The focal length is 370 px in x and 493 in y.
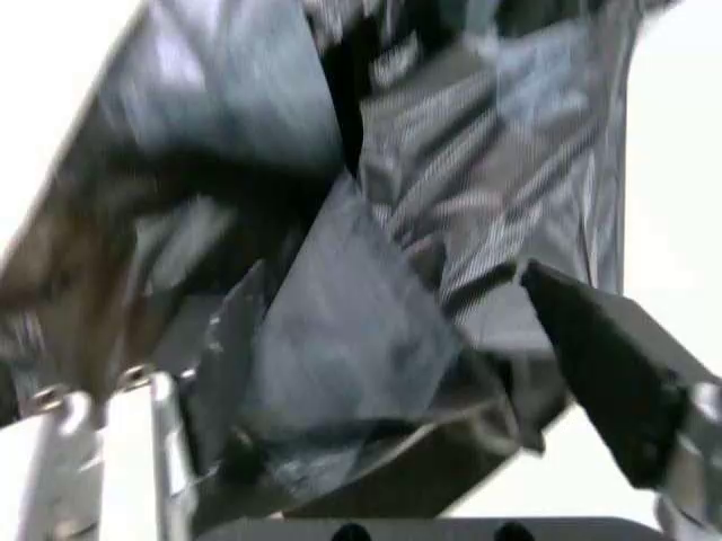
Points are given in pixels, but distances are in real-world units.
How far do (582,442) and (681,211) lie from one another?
0.485 ft

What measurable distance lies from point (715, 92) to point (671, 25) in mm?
46

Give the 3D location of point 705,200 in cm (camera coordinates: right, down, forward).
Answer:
(24.8, -3.8, 25.6)

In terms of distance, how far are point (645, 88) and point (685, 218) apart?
0.08 meters

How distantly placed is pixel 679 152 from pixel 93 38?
0.47 m

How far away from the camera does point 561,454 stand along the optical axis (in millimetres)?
293

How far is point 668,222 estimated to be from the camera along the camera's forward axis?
261mm

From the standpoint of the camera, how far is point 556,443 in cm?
29.3

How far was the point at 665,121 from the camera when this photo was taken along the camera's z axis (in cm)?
25.4

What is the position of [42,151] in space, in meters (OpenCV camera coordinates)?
(-0.290, -0.084, 0.337)

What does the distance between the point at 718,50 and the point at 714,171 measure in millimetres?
61

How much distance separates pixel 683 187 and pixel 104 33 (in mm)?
466

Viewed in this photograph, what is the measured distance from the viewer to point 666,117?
0.832ft

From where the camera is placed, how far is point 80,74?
12.69 inches

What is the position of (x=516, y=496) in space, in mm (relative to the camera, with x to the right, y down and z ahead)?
(132, 138, 299)

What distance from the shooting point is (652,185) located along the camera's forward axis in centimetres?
26.0

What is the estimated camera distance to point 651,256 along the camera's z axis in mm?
266

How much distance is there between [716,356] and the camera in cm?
26.7
